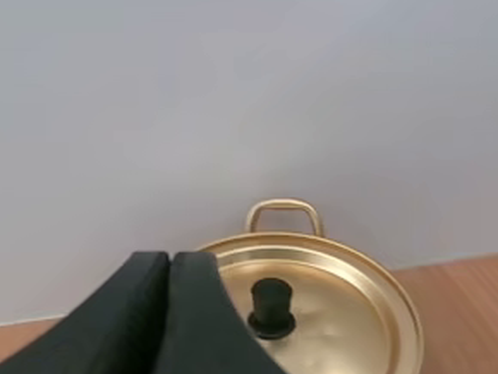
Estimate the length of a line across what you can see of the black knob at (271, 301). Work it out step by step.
Actual span ≈ 3.3 cm
Endpoints: (271, 278), (271, 338)
Span in the image = 338 - 278 = 60 px
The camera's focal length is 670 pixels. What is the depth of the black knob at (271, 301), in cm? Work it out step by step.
Depth = focal length · actual span / span in the image = 670 · 3.3 / 60 = 36.9 cm
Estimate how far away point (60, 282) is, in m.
0.49
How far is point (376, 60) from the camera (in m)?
0.45
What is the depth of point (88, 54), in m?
0.41
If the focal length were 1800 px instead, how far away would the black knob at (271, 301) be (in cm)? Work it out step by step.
Depth = focal length · actual span / span in the image = 1800 · 3.3 / 60 = 99.0 cm
